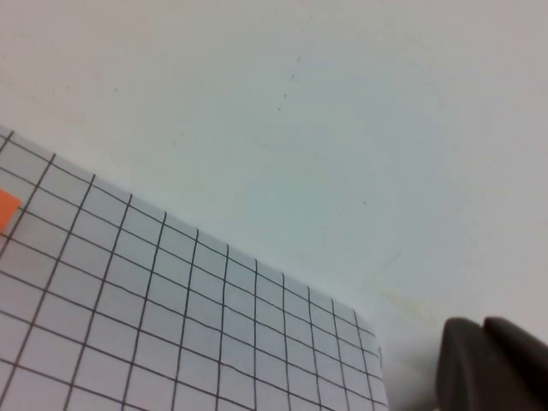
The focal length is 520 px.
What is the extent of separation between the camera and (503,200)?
0.608 meters

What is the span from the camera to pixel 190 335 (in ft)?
1.731

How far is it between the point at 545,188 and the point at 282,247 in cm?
31.1

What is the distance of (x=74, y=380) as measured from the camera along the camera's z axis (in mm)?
420

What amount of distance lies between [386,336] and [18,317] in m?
0.539

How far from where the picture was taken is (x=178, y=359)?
50.1 cm

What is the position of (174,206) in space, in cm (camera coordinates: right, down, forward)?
(-10.8, -0.5, 60.1)

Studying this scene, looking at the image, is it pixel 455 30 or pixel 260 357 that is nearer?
pixel 455 30

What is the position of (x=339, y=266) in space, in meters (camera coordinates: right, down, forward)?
(0.095, 0.073, 0.679)

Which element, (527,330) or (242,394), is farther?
(527,330)

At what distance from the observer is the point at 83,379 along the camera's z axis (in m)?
0.426

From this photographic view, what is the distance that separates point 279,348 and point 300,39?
1.128 ft

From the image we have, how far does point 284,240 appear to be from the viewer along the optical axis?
0.643m

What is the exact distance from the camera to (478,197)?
60.5 cm

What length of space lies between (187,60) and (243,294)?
28.0 cm

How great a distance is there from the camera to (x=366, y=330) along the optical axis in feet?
2.449

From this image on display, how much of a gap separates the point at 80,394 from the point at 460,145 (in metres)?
0.438

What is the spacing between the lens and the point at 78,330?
1.471 ft

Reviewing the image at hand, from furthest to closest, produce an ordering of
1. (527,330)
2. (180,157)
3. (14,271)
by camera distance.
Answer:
(527,330) → (180,157) → (14,271)

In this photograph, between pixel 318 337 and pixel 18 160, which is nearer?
pixel 18 160

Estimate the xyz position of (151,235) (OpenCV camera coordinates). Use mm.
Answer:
(-128, 26, 572)

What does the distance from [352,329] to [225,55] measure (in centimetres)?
42.8

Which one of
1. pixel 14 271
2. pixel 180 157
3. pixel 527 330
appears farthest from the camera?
pixel 527 330
